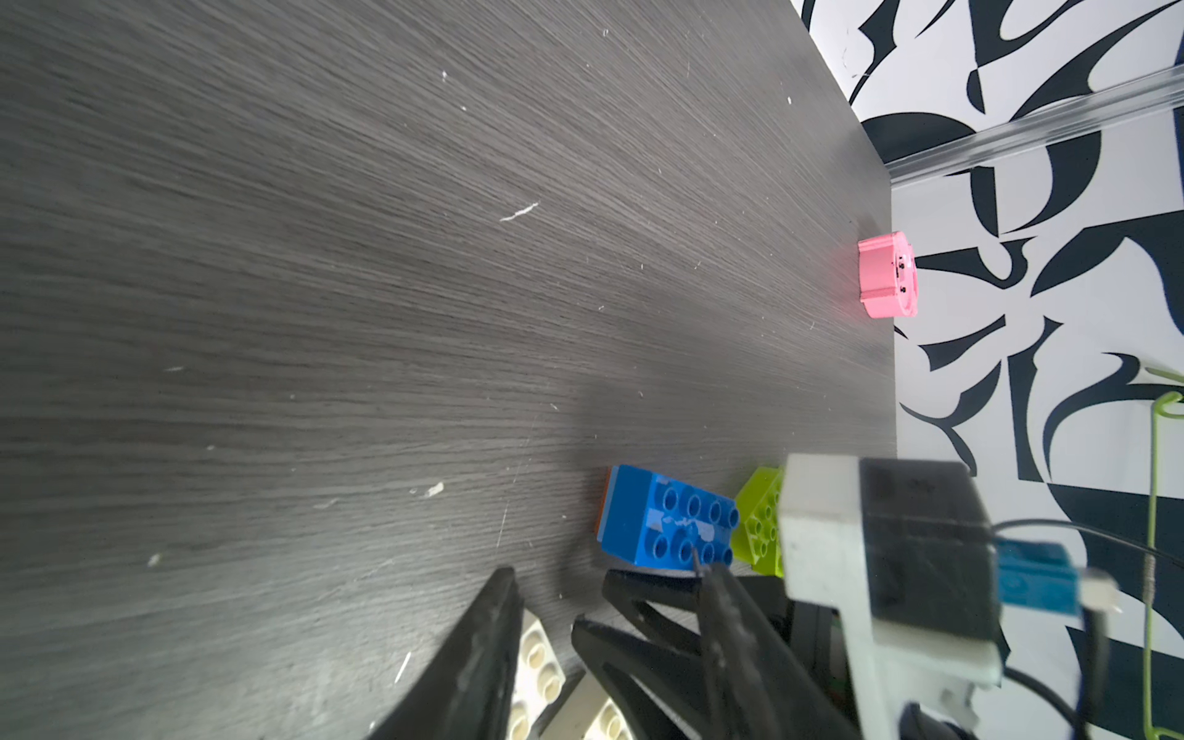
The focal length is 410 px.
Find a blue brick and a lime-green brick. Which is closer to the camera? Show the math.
Blue brick: at (670, 525), depth ≈ 17.4 cm
Lime-green brick: at (763, 522), depth ≈ 28.8 cm
Comparison: 17.4 < 28.8
Closer: blue brick
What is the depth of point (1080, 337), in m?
0.548
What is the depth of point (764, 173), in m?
0.364
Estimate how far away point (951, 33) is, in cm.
50.1
